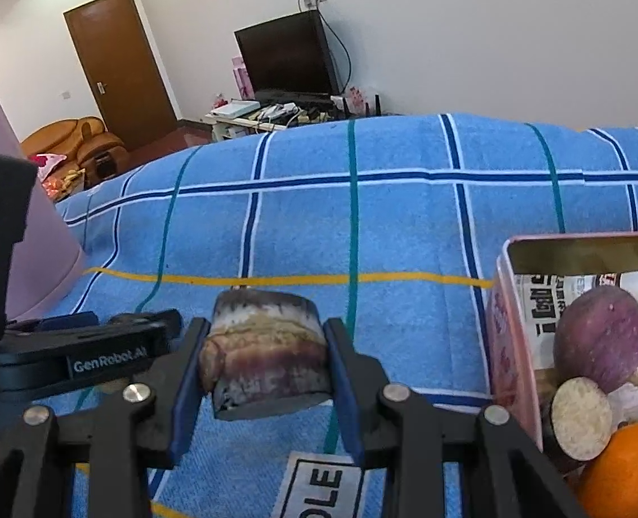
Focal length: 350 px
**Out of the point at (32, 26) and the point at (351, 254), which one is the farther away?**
the point at (32, 26)

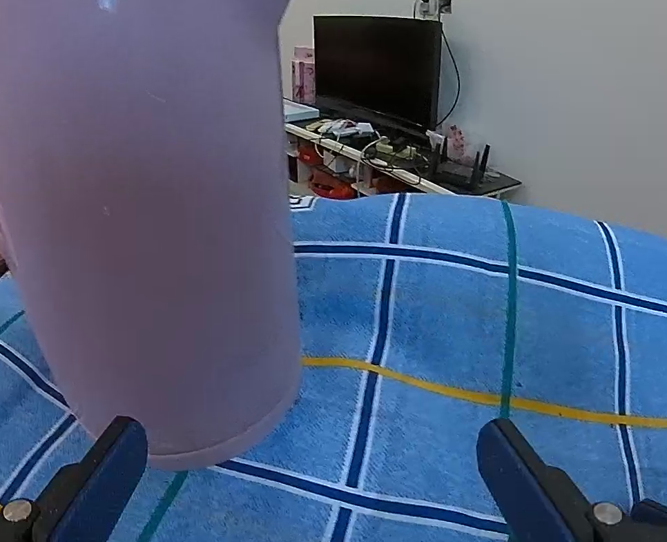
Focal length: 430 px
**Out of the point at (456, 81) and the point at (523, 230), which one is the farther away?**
the point at (456, 81)

